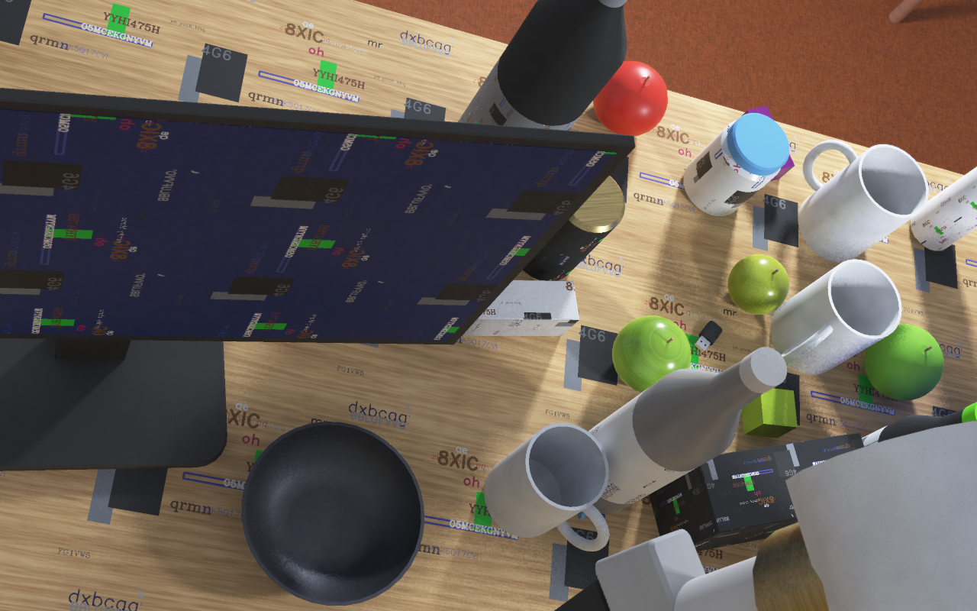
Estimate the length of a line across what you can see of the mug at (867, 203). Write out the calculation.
True span ≈ 12.0 cm
Opposite edges: (806, 198), (923, 208)
Apparent span = √((923 - 806)² + (208 - 198)²) = 117 px
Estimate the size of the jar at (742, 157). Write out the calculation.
True span ≈ 11.6 cm
Opposite edges: (695, 204), (778, 124)
Apparent span = √((778 - 695)² + (204 - 124)²) = 115 px
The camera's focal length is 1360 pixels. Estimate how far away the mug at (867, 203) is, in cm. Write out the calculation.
Distance from the camera = focal length · true span / apparent span = 1360 · 12.0 / 117 = 139.5 cm
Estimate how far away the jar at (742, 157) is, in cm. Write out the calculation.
Distance from the camera = focal length · true span / apparent span = 1360 · 11.6 / 115 = 137.2 cm
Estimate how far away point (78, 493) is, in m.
1.086
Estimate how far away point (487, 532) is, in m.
1.192
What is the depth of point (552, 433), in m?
1.158
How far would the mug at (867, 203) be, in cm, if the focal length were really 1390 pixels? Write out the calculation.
Distance from the camera = focal length · true span / apparent span = 1390 · 12.0 / 117 = 142.6 cm
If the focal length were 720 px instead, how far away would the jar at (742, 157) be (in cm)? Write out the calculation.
Distance from the camera = focal length · true span / apparent span = 720 · 11.6 / 115 = 72.6 cm
